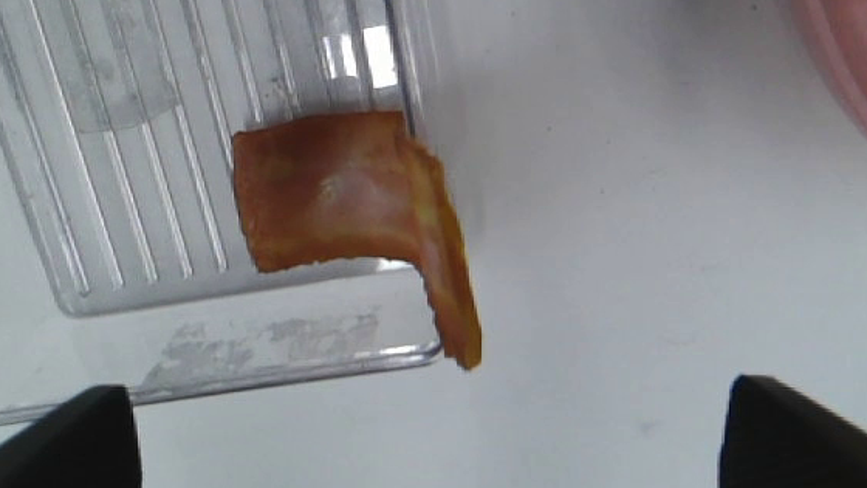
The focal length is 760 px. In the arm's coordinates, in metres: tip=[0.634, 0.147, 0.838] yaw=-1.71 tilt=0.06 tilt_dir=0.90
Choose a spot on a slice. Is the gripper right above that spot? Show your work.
Slice: at (333, 186)
Spot straight below the gripper: (434, 341)
Error right in the image: about -0.032 m
Error up in the image: about 0.011 m
Image right, in the arm's axes = (cos(yaw), sin(yaw)) = (cos(-1.71), sin(-1.71)) = (-0.139, -0.990)
Image up, in the arm's axes = (-sin(yaw), cos(yaw)) = (0.990, -0.139)
Move = error right * image right + error up * image up = -0.032 * (-0.139, -0.990) + 0.011 * (0.990, -0.139) = (0.015, 0.030) m
New position = tip + move = (0.634, 0.147) + (0.015, 0.030) = (0.649, 0.177) m
Length of the move = sqrt(0.015^2 + 0.030^2) = 0.034 m
Lined up (within 0.02 m)? 0.034 >= 0.02, so no
